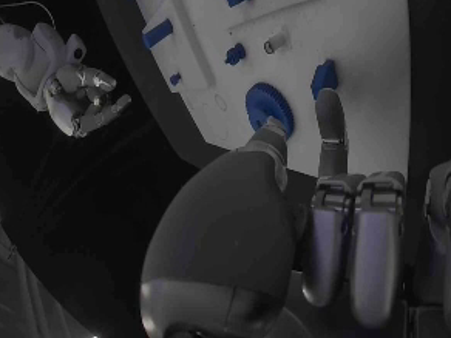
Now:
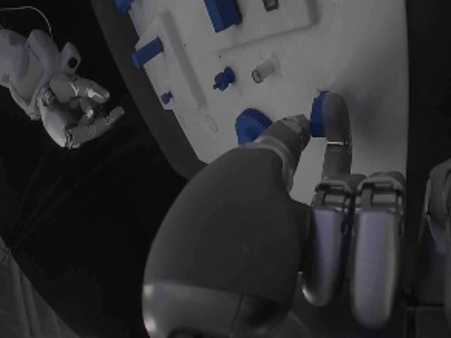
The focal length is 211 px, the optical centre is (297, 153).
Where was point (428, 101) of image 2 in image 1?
[429, 66]
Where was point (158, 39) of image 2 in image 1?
[167, 20]
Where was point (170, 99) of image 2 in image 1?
[179, 80]
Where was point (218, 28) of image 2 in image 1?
[232, 3]
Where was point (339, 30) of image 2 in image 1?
[346, 1]
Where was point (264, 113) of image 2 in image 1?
[274, 86]
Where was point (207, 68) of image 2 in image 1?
[218, 46]
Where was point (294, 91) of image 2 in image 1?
[303, 62]
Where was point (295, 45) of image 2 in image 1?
[305, 17]
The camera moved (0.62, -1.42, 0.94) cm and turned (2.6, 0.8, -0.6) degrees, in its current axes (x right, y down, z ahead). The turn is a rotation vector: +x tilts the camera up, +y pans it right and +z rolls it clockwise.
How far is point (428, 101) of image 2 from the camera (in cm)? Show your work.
Same point in image 1: (429, 66)
Lens distortion: too large to triangulate
Estimated depth ≈ 11.4 cm
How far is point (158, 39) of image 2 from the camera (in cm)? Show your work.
Same point in image 1: (167, 20)
Lens distortion: too large to triangulate
Estimated depth ≈ 21.7 cm
